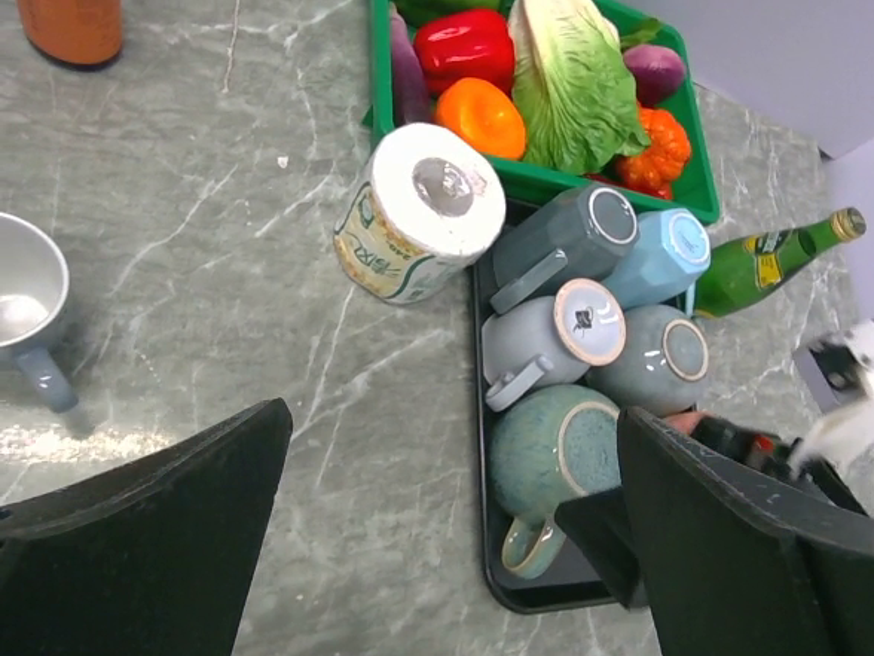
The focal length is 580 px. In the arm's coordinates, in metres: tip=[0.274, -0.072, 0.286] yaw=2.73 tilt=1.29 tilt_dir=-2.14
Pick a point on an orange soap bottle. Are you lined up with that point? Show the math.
Orange soap bottle: at (70, 21)
Where the gripper would land if lowered vertically: (258, 503)
Offset right in the image ~ -0.161 m
Offset up in the image ~ 0.273 m
Image right, in the arm's axes = (cos(yaw), sin(yaw)) = (cos(2.73), sin(2.73)) = (-0.916, 0.400)
Image up, in the arm's axes = (-sin(yaw), cos(yaw)) = (-0.400, -0.916)
Move = offset right * image right + offset up * image up = -0.161 * (-0.916, 0.400) + 0.273 * (-0.400, -0.916) = (0.038, -0.314) m
Goal = tip + move = (0.274, -0.072) + (0.038, -0.314) = (0.312, -0.386) m
Distance to move = sqrt(0.038**2 + (-0.314)**2) = 0.316 m
Lined up (within 0.02 m)? 0.316 >= 0.02, so no
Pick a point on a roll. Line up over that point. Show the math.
Roll: at (427, 208)
Where the gripper would land if lowered vertically: (258, 503)
Offset right in the image ~ 0.063 m
Offset up in the image ~ 0.185 m
Image right, in the arm's axes = (cos(yaw), sin(yaw)) = (cos(2.73), sin(2.73)) = (-0.916, 0.400)
Image up, in the arm's axes = (-sin(yaw), cos(yaw)) = (-0.400, -0.916)
Move = offset right * image right + offset up * image up = 0.063 * (-0.916, 0.400) + 0.185 * (-0.400, -0.916) = (-0.132, -0.144) m
Goal = tip + move = (0.274, -0.072) + (-0.132, -0.144) = (0.142, -0.216) m
Distance to move = sqrt((-0.132)**2 + (-0.144)**2) = 0.195 m
Lined up before moving (within 0.02 m)? 0.195 >= 0.02, so no
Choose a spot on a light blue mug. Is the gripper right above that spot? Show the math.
Light blue mug: at (553, 452)
Where the gripper would land if lowered vertically: (258, 503)
Offset right in the image ~ 0.170 m
Offset up in the image ~ 0.037 m
Image right, in the arm's axes = (cos(yaw), sin(yaw)) = (cos(2.73), sin(2.73)) = (-0.916, 0.400)
Image up, in the arm's axes = (-sin(yaw), cos(yaw)) = (-0.400, -0.916)
Move = offset right * image right + offset up * image up = 0.170 * (-0.916, 0.400) + 0.037 * (-0.400, -0.916) = (-0.171, 0.034) m
Goal = tip + move = (0.274, -0.072) + (-0.171, 0.034) = (0.103, -0.038) m
Distance to move = sqrt((-0.171)**2 + 0.034**2) = 0.174 m
Lined up (within 0.02 m)? 0.174 >= 0.02, so no
